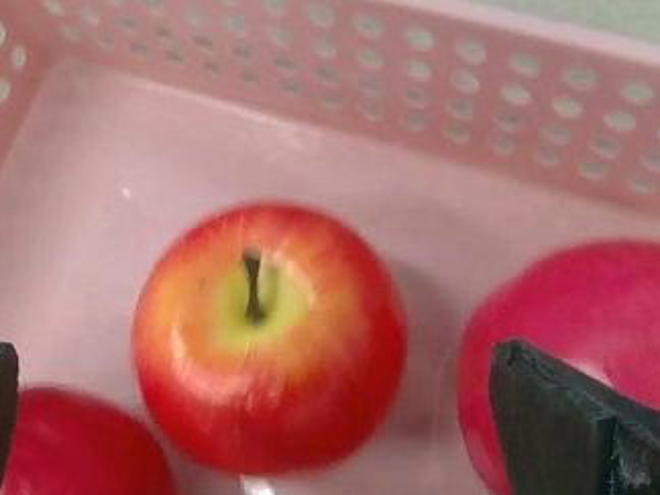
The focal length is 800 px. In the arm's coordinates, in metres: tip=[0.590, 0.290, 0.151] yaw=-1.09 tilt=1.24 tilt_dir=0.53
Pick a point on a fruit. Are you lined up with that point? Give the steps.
Fruit: at (269, 333)
Going straight down, the gripper lands at: (291, 409)
Offset right in the image ≈ -0.004 m
Offset up in the image ≈ 0.019 m
Image right, in the arm's axes = (cos(yaw), sin(yaw)) = (cos(-1.09), sin(-1.09)) = (0.462, -0.887)
Image up, in the arm's axes = (-sin(yaw), cos(yaw)) = (0.887, 0.462)
Move = offset right * image right + offset up * image up = -0.004 * (0.462, -0.887) + 0.019 * (0.887, 0.462) = (0.015, 0.012) m
New position = tip + move = (0.590, 0.290) + (0.015, 0.012) = (0.605, 0.302) m
Distance to move = sqrt(0.015^2 + 0.012^2) = 0.019 m
Lined up (within 0.02 m)? 0.019 < 0.02, so yes
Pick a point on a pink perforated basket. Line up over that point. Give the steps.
Pink perforated basket: at (102, 82)
Going straight down, the gripper lands at: (291, 409)
Offset right in the image ≈ -0.079 m
Offset up in the image ≈ 0.140 m
Image right, in the arm's axes = (cos(yaw), sin(yaw)) = (cos(-1.09), sin(-1.09)) = (0.462, -0.887)
Image up, in the arm's axes = (-sin(yaw), cos(yaw)) = (0.887, 0.462)
Move = offset right * image right + offset up * image up = -0.079 * (0.462, -0.887) + 0.140 * (0.887, 0.462) = (0.088, 0.135) m
New position = tip + move = (0.590, 0.290) + (0.088, 0.135) = (0.678, 0.425) m
Distance to move = sqrt(0.088^2 + 0.135^2) = 0.161 m
Lined up already (within 0.02 m)? 0.161 >= 0.02, so no
